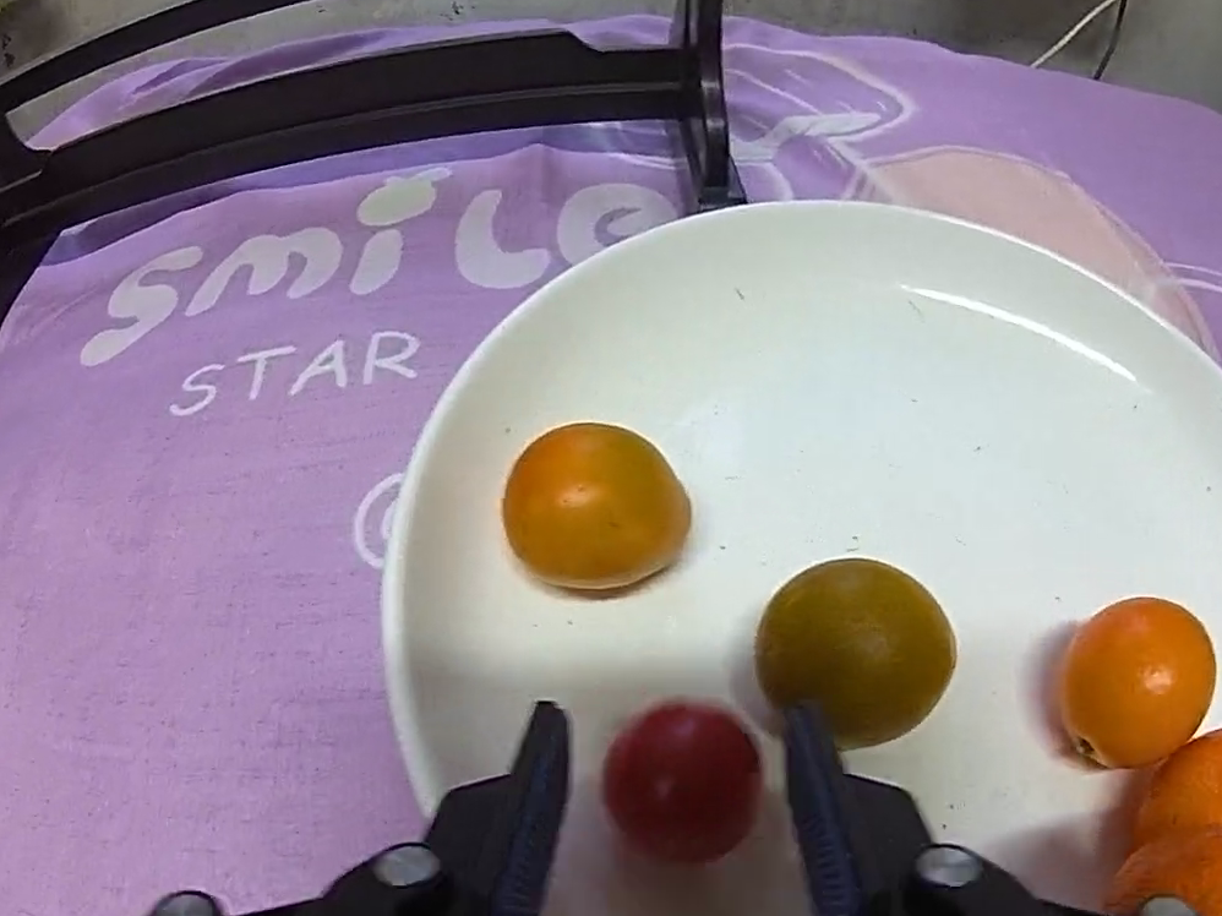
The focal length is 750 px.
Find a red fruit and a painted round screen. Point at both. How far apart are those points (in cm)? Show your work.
Red fruit: pixel (682, 783), depth ≈ 12.6 cm
Painted round screen: pixel (343, 65), depth ≈ 23.2 cm
Difference across the image ≈ 26.3 cm
Depth difference = 23.2 - 12.6 = 10.6 cm
Distance = √(difference across the image² + depth difference²) = √(26.3² + 10.6²) = 28.4 cm
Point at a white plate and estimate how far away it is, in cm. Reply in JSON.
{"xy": [933, 321], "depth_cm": 22.2}
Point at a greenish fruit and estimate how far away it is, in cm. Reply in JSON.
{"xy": [855, 649], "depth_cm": 13.5}
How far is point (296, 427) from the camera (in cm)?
19.9
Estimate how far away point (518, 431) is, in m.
0.18
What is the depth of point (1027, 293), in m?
0.22
